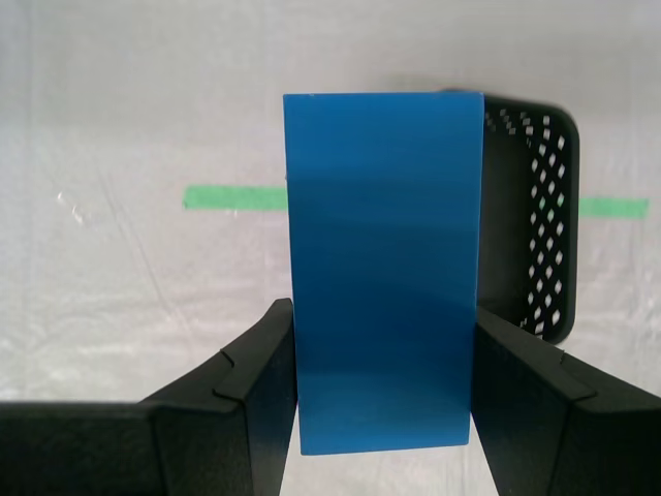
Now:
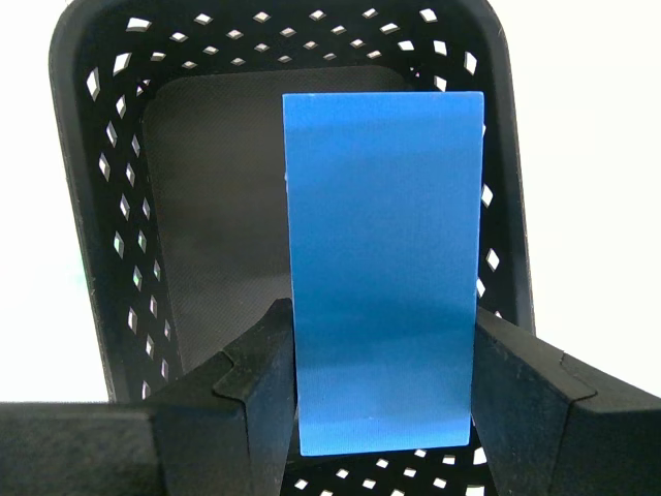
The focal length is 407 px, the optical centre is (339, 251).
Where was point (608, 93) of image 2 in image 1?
[620, 171]
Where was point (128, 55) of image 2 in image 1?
hidden
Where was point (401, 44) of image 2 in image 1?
[527, 129]
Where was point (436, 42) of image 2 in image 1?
[545, 131]
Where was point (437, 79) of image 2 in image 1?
[540, 147]
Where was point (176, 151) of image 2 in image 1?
hidden
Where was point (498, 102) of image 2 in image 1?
[572, 160]
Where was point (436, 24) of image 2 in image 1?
[548, 124]
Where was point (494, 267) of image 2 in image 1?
[559, 232]
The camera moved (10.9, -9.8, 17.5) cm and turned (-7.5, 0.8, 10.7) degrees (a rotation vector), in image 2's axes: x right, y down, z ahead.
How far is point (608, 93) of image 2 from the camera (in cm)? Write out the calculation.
Match in image 1: (620, 171)
Lens distortion: small
With the camera's turn undone = (620, 171) rotated by (7.5, -0.8, -10.7) degrees = (598, 62)
Disparity in y = 62 − 93 = -31 px
Pixels from centre = 62 − 251 = -189 px
Depth = (focal length × move down − pixels from centre × move ahead) / disparity = (407 × (-9.8) − (-189) × 17.5) / (-31) = (-3988.6 − (-3307.5)) / (-31) = -681.1 / (-31) = 22.0 cm
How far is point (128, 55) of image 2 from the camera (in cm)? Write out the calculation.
Match in image 1: hidden, so can't triangulate
Depth by eye ≈ 13.1 cm
